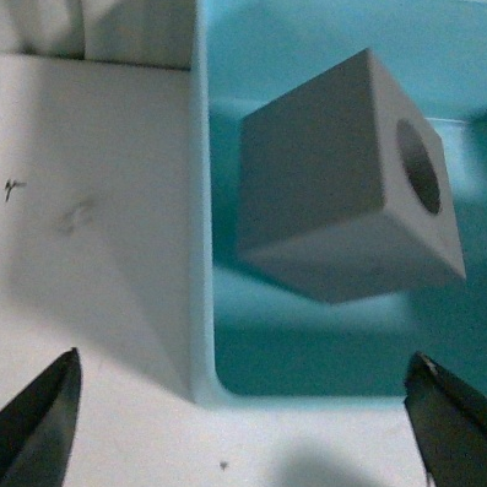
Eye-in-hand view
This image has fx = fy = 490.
Say the depth of the box at <481, 102>.

approx. 37.3 centimetres

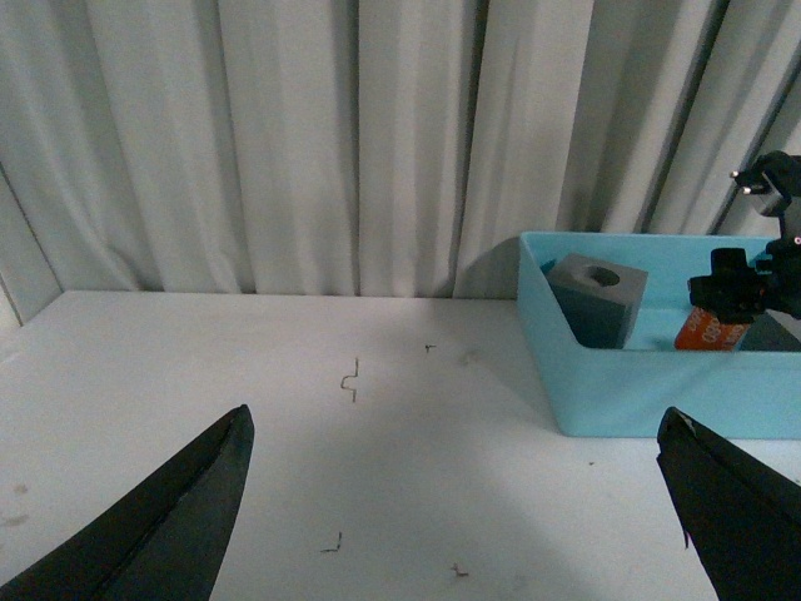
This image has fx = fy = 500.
Say the depth of the box at <616, 393>.

approx. 41.4 centimetres

